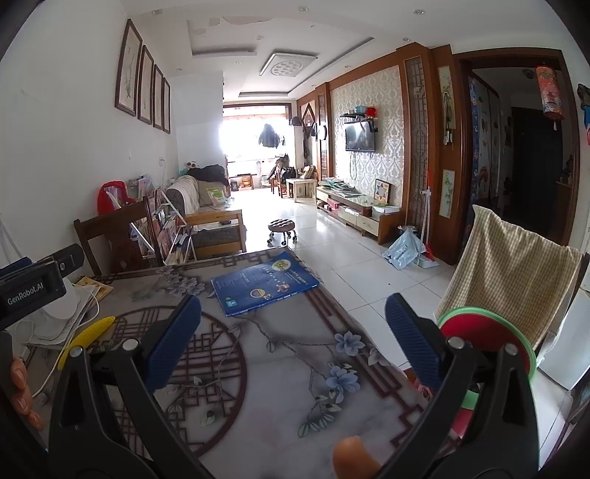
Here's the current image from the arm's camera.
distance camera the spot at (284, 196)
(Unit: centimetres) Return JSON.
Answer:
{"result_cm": 509.0}
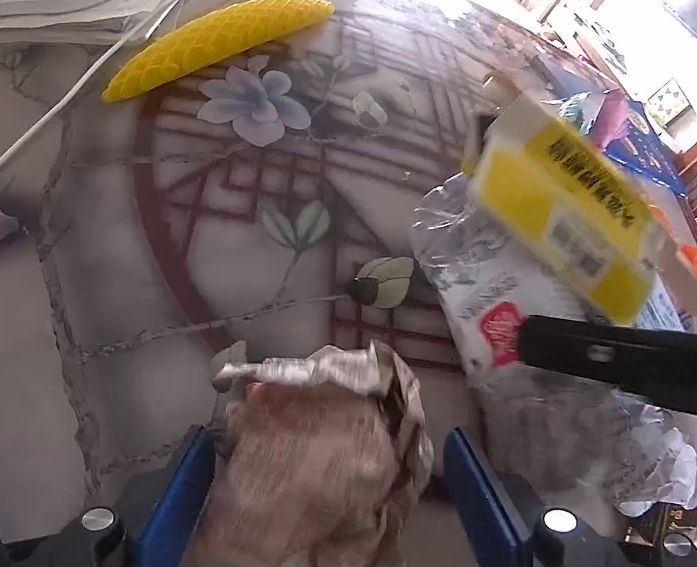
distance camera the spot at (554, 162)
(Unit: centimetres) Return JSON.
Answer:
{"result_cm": 16.0}
